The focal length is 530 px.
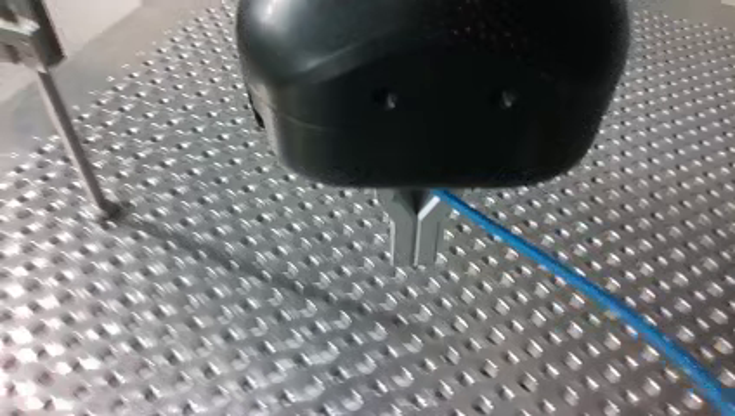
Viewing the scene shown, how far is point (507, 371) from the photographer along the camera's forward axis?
10.70 inches

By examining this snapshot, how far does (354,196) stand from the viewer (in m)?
0.348

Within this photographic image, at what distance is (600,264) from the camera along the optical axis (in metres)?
0.324

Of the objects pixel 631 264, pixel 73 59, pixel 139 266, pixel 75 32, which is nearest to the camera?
pixel 139 266

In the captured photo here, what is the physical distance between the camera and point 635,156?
0.396 meters

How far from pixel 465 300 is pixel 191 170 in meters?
0.199

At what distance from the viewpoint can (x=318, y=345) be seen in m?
0.275

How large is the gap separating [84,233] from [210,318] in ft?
0.336

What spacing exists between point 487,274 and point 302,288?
0.359ft

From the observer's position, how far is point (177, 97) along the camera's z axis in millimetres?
407

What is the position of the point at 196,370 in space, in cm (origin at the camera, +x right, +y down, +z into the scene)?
(-8.7, 7.2, 26.1)

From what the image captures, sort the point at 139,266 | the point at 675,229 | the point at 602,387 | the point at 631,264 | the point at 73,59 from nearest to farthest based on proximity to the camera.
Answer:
the point at 602,387 < the point at 139,266 < the point at 631,264 < the point at 675,229 < the point at 73,59

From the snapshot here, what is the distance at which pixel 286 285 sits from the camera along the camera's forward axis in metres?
0.298

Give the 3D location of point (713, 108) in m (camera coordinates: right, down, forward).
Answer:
(0.288, -0.098, 0.447)

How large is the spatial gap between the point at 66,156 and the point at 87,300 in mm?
124

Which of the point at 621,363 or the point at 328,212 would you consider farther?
the point at 328,212

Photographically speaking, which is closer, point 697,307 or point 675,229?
point 697,307

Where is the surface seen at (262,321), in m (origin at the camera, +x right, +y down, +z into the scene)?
(-0.059, 0.052, 0.282)

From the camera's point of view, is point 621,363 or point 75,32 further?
point 75,32

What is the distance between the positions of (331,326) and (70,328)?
13.4 centimetres

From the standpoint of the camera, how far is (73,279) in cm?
29.1

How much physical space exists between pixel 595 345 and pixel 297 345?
160 mm

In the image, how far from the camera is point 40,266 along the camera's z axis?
0.968 feet
